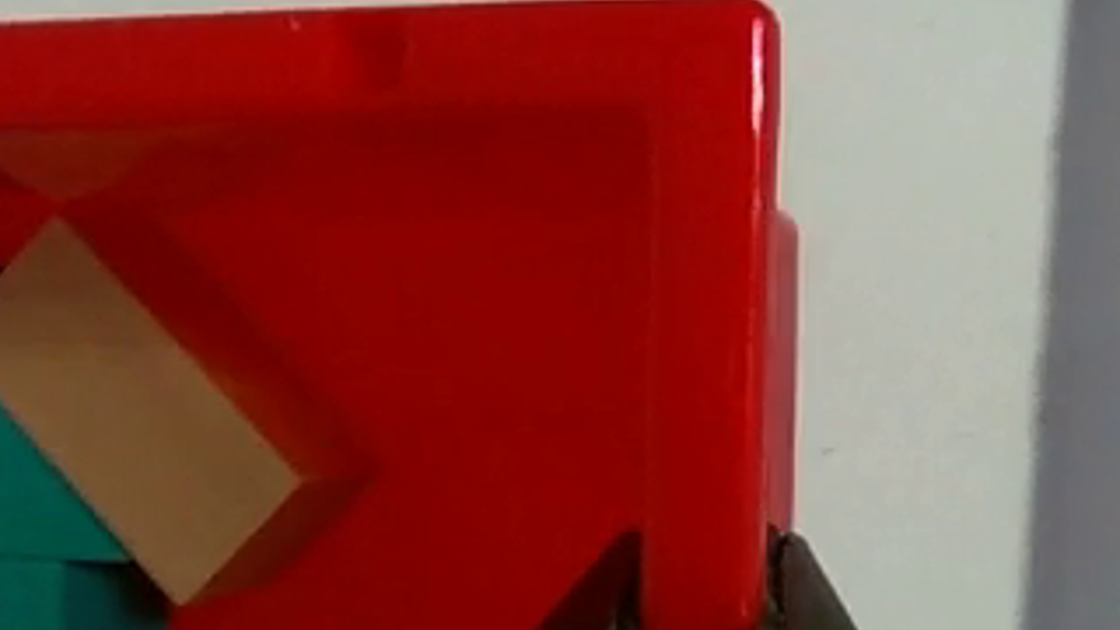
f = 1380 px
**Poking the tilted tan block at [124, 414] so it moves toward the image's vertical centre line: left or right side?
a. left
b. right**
a. left

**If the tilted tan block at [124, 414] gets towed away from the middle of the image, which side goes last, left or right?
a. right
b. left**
a. right

